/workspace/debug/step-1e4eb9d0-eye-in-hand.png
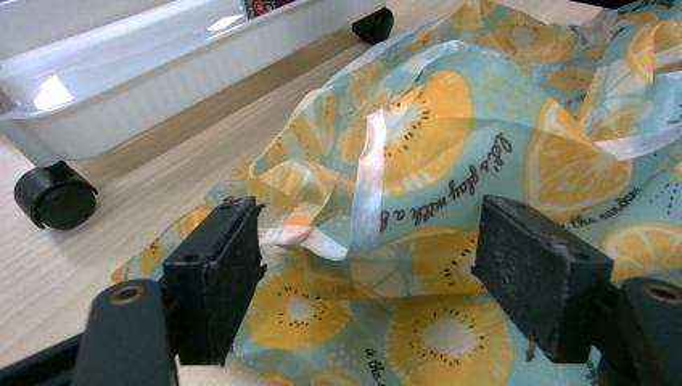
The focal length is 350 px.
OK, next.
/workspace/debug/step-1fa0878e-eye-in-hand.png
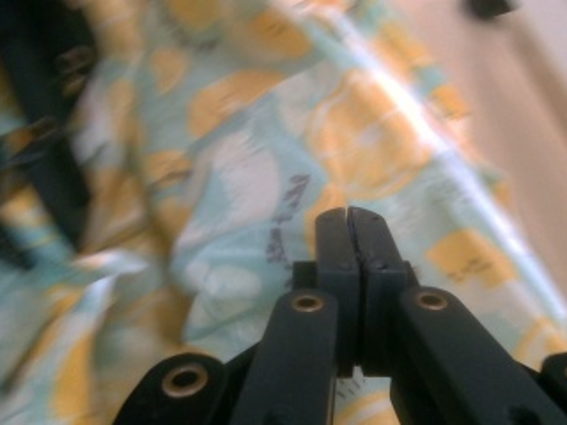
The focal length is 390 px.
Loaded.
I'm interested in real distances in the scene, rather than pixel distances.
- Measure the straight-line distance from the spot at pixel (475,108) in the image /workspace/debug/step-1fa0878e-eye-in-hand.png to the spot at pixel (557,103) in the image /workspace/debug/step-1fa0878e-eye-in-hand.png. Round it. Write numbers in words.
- Six centimetres.
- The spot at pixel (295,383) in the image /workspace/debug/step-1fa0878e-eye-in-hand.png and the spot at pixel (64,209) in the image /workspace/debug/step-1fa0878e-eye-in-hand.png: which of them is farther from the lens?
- The spot at pixel (64,209) in the image /workspace/debug/step-1fa0878e-eye-in-hand.png.
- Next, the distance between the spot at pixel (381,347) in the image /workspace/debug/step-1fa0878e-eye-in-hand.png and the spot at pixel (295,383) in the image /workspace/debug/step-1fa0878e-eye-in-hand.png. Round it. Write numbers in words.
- Three centimetres.
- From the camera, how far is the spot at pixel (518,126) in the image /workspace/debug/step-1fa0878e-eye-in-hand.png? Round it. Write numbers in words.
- Twenty-five centimetres.
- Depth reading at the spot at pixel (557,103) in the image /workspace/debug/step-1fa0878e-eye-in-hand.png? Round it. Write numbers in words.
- Twenty-five centimetres.
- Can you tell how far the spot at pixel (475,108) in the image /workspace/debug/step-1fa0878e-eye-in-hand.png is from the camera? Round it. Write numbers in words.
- Twenty-five centimetres.
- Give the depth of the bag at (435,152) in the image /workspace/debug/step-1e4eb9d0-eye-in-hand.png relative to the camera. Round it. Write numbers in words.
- Ten centimetres.
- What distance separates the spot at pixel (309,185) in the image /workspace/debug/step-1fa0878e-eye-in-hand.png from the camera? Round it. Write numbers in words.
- Eleven centimetres.
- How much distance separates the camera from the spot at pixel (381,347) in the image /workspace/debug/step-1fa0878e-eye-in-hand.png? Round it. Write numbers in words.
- Eight centimetres.
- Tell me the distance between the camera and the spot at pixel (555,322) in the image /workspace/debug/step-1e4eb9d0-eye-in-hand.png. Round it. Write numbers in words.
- Seven centimetres.
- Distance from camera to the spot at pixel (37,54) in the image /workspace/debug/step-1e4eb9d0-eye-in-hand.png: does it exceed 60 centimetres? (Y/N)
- N.
